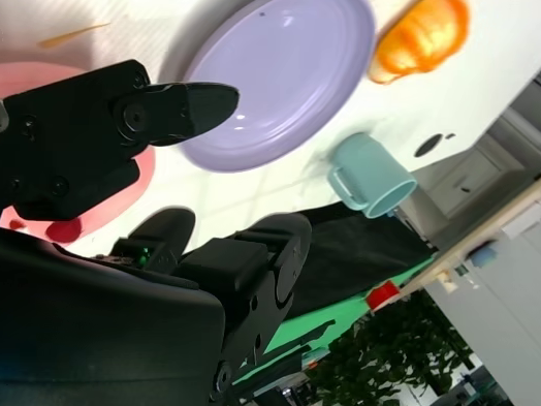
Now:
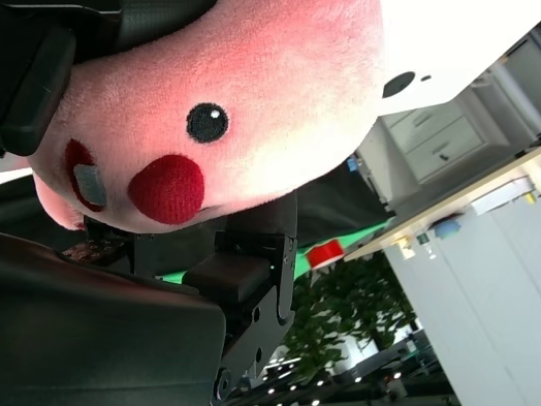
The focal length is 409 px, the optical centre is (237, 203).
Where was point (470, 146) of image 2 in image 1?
[488, 176]
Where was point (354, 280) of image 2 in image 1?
[398, 324]
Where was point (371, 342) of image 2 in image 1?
[427, 388]
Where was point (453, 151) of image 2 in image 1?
[473, 183]
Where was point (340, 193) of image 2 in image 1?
[386, 238]
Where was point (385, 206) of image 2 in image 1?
[427, 243]
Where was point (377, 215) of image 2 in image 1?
[422, 252]
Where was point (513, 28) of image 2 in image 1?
[511, 88]
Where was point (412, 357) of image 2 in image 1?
[474, 402]
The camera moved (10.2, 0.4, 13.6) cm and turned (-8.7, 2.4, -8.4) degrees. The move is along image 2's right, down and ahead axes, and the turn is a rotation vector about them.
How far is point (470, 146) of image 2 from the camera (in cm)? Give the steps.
In image 1: (488, 176)
Lens distortion: small
Corrected for the turn = (488, 176) rotated by (8.7, -2.4, 8.4) degrees = (474, 150)
Shift in x = 474 - 470 = 4 px, too small to triangulate
Depth by eye: about 178.6 cm
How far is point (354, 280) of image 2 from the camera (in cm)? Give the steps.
In image 1: (398, 324)
Lens distortion: small
Corrected for the turn = (398, 324) rotated by (8.7, -2.4, 8.4) degrees = (359, 277)
Shift in x = 359 - 354 = 5 px, too small to triangulate
Depth by eye: about 479.2 cm
